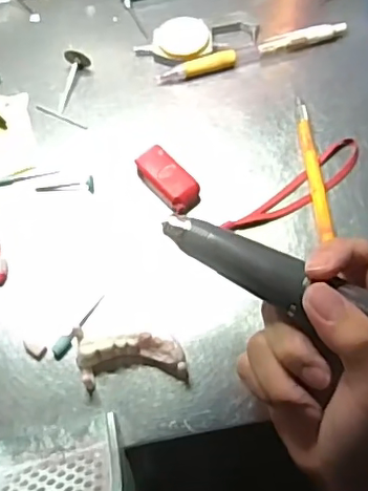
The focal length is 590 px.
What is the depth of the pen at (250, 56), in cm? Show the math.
Opposite edges: (156, 79), (347, 25)
True size across the view ≈ 14.5 cm
Apparent size = √((347 - 156)² + (79 - 25)²) = 198 px
Depth = focal length · true size / apparent size = 590 · 14.5 / 198 = 43.2 cm
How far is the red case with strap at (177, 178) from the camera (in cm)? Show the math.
Opposite edges: (136, 171), (356, 164)
True size across the view ≈ 14.1 cm
Apparent size = √((356 - 136)² + (171 - 164)²) = 220 px
Depth = focal length · true size / apparent size = 590 · 14.1 / 220 = 37.8 cm
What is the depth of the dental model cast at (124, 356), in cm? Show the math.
Opposite edges: (76, 363), (184, 351)
True size across the view ≈ 6.2 cm
Apparent size = √((184 - 76)² + (363 - 351)²) = 109 px
Depth = focal length · true size / apparent size = 590 · 6.2 / 109 = 33.6 cm
